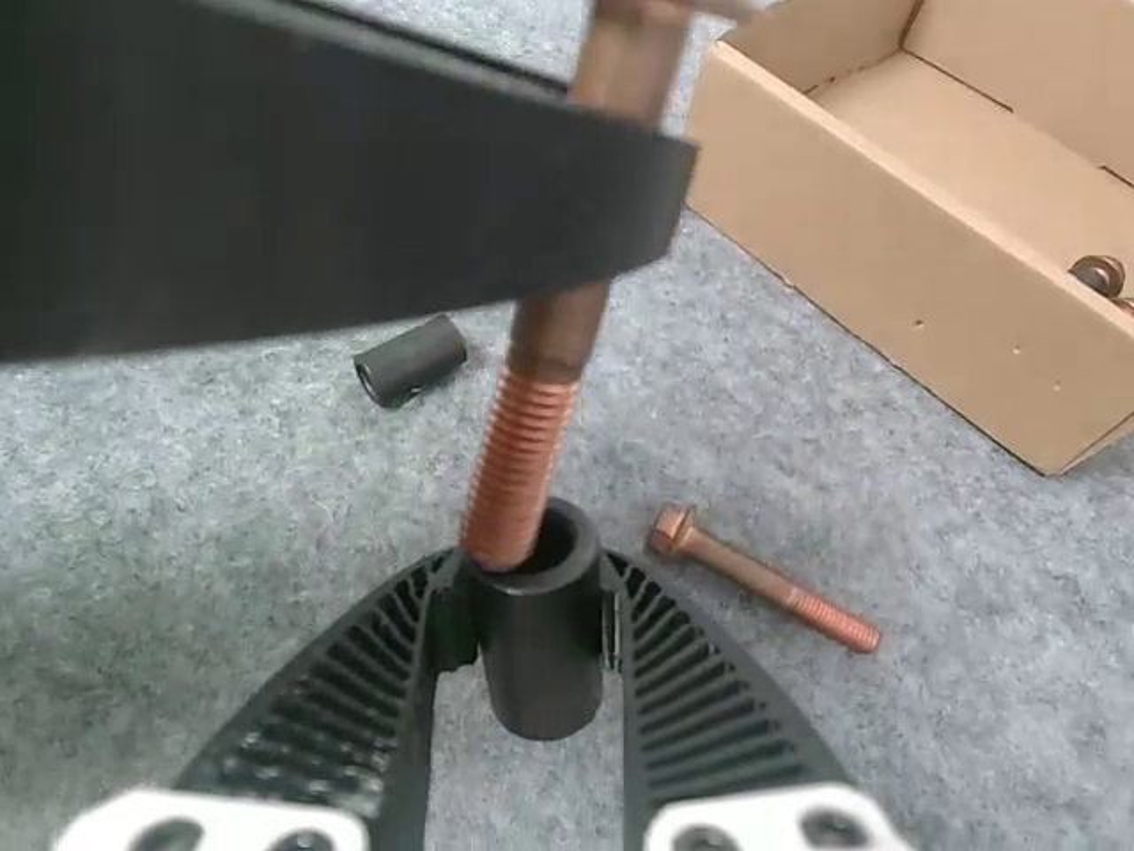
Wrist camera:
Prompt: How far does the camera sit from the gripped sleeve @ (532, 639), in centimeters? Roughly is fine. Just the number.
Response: 12

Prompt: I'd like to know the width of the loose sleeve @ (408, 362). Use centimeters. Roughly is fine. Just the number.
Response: 2

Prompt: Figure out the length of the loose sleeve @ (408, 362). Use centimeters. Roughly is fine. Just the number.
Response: 4

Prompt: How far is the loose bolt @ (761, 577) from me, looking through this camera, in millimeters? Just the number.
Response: 243

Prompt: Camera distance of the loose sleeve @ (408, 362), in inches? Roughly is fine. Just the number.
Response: 10

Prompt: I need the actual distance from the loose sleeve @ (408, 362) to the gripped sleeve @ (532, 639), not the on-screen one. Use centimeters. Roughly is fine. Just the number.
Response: 16

